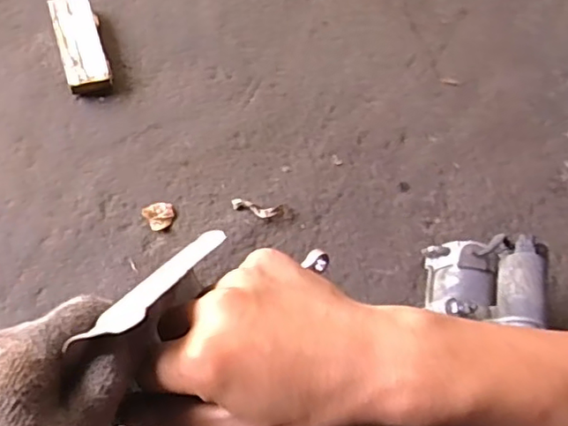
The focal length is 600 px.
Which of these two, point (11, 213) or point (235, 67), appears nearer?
point (11, 213)

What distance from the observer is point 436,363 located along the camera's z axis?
0.886 feet

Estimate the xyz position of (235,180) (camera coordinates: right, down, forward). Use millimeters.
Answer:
(-71, -44, 820)

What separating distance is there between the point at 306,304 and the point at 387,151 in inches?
23.91

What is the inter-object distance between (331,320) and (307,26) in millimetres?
710

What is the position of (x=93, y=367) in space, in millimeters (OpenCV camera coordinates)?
(-84, 68, 253)

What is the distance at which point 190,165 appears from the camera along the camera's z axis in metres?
0.814

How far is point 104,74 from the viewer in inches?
32.79

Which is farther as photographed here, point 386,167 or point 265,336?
point 386,167

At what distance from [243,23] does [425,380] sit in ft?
2.431

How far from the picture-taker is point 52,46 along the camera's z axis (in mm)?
857

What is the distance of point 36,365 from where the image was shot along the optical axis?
237 mm

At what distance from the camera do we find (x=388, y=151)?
860 mm

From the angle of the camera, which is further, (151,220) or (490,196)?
(490,196)

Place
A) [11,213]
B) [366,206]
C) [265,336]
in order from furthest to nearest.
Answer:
[366,206], [11,213], [265,336]

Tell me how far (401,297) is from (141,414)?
55.8 cm

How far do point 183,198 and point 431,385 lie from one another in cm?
57.1

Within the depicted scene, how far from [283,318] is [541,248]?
540 mm

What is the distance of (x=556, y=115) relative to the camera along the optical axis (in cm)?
90.7

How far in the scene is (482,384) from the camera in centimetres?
27.2

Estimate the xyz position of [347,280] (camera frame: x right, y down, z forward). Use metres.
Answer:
(0.079, 0.090, 0.797)

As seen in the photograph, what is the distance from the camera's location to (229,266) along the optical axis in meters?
0.773

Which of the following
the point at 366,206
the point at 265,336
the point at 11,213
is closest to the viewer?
the point at 265,336
